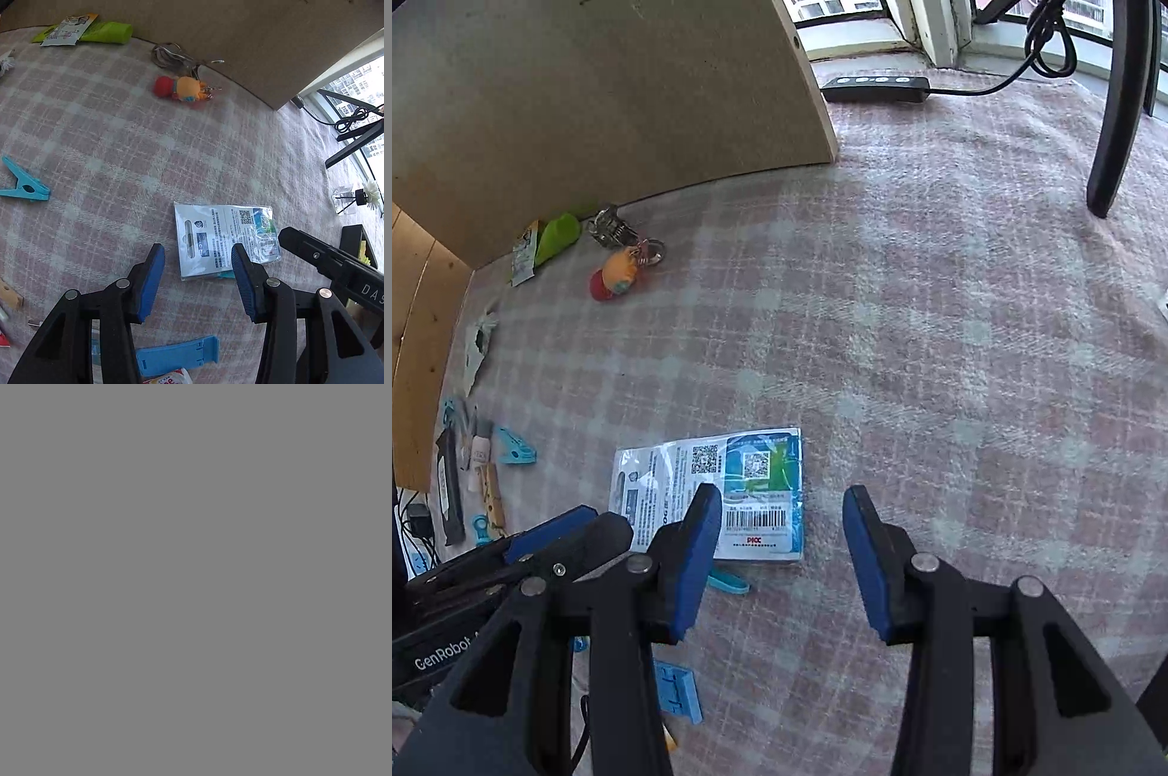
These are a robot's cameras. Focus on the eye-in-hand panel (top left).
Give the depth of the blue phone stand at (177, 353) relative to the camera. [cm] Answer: 11.1
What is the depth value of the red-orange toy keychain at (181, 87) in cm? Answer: 14.6
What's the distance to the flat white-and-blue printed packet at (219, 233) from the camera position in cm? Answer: 14.0
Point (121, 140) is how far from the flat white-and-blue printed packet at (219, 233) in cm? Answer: 10.7
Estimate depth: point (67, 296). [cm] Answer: 6.0
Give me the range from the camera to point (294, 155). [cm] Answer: 22.1
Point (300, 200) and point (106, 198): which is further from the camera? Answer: point (300, 200)
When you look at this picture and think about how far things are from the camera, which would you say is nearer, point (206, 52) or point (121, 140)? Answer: point (121, 140)
